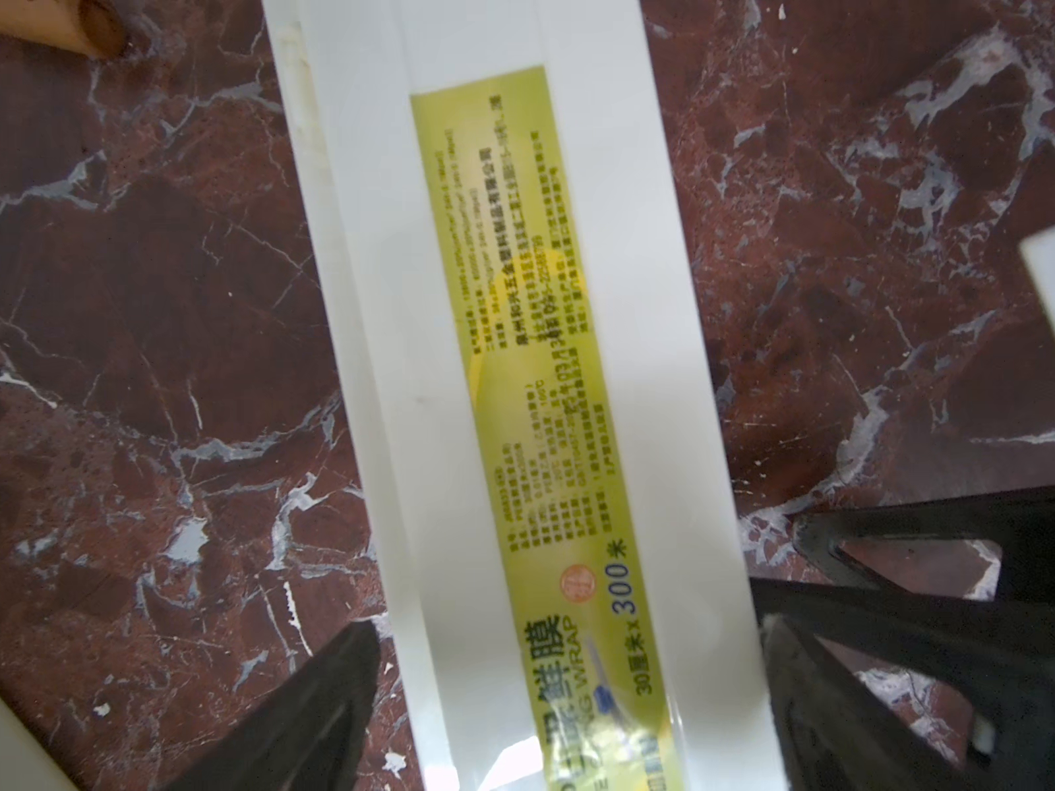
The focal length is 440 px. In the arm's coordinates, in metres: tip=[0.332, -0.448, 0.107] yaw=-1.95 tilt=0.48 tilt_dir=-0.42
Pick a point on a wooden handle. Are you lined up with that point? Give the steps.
Wooden handle: pixel (80, 26)
Where the gripper would land: (564, 523)
Gap right in the picture ≈ -0.183 m
Gap up in the picture ≈ 0.183 m
Picture right, in the arm's axes = (cos(yaw), sin(yaw)) = (cos(-1.95), sin(-1.95)) = (-0.370, -0.929)
Picture up, in the arm's axes = (-sin(yaw), cos(yaw)) = (0.929, -0.370)
Move = gap right · picture right + gap up · picture up = -0.183 · (-0.370, -0.929) + 0.183 · (0.929, -0.370) = (0.238, 0.102) m
New position = tip + move = (0.332, -0.448) + (0.238, 0.102) = (0.570, -0.346) m
Distance to move = √(0.238² + 0.102²) = 0.259 m
Lined up (within 0.02 m)? 0.259 ≥ 0.02, so no
